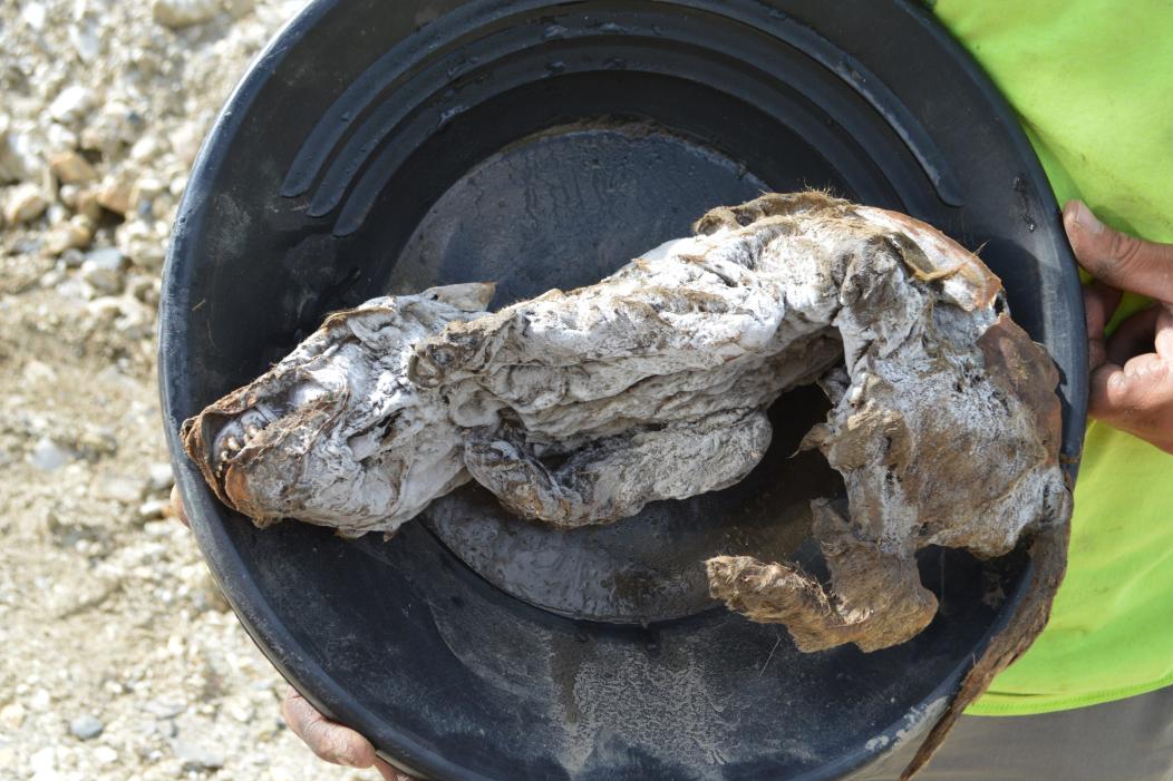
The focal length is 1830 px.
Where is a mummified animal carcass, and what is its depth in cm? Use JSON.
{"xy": [696, 415], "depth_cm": 80.9}
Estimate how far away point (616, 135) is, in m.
0.88
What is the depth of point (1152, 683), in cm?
91.5
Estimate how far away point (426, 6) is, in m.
0.81
